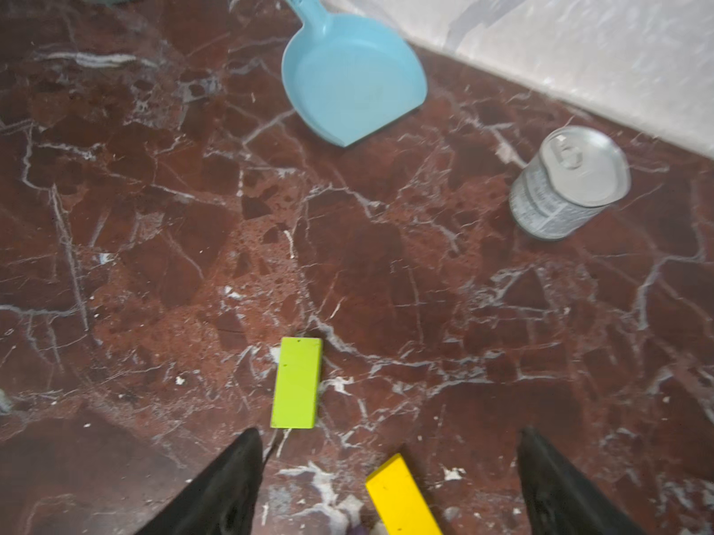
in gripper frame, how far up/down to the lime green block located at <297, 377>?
Down by 8.1 cm.
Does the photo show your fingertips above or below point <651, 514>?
Above.
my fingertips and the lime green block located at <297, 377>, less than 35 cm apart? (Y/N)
Y.
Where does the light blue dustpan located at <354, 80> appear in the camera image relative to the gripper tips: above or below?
Above.
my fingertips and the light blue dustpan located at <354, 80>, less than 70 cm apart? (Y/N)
Y.
